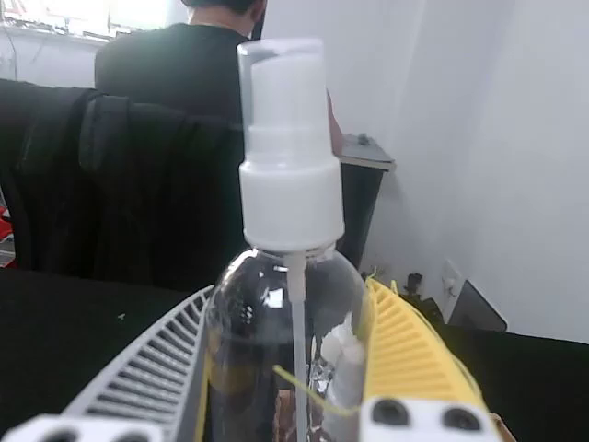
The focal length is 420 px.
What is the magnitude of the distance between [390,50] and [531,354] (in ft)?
5.177

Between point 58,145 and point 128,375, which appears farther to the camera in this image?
point 58,145

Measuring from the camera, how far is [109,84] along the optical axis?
0.755m

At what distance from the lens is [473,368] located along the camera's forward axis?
1.419ft

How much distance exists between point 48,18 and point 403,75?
1.725 meters

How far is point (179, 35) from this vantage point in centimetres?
76.8

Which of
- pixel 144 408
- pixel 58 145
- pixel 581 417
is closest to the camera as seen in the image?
pixel 144 408

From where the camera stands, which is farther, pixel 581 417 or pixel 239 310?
pixel 581 417

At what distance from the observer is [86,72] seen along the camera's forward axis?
2101 mm

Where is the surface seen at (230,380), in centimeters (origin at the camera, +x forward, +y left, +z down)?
(10.3, 1.3, 4.1)

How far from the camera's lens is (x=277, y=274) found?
10.1 cm

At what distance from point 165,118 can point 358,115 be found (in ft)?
4.382

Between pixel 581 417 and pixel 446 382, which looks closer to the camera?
pixel 446 382

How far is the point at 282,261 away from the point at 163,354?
0.112ft

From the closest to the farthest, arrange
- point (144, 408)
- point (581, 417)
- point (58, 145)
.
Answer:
point (144, 408)
point (581, 417)
point (58, 145)

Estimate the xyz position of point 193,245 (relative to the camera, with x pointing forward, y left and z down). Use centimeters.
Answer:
(73.1, 15.5, 5.4)

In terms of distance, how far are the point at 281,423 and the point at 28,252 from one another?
0.772 m

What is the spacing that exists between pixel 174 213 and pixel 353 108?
4.380 ft

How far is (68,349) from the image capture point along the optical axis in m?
0.375

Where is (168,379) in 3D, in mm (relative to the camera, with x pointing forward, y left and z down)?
(89, 24, 35)

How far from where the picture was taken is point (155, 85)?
2.429 feet

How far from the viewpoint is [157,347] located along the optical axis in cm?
9.5

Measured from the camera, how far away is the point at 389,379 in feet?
0.302
